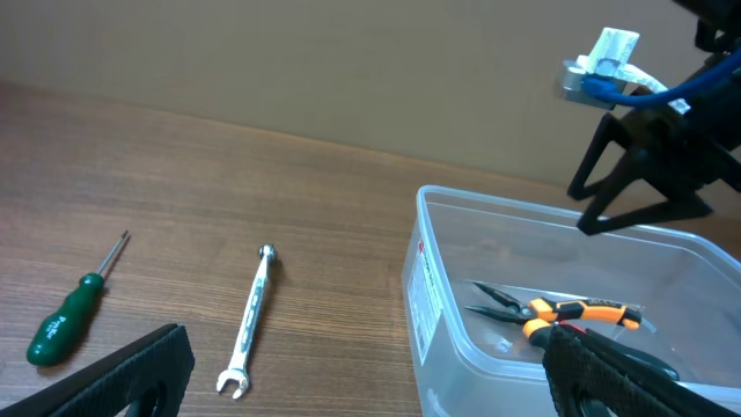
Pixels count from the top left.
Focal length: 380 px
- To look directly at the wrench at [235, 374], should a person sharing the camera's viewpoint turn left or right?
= left
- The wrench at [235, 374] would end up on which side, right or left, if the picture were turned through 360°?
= left
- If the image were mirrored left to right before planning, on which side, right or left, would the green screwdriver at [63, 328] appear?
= right
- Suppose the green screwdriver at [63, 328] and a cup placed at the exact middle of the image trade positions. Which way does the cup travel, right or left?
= left
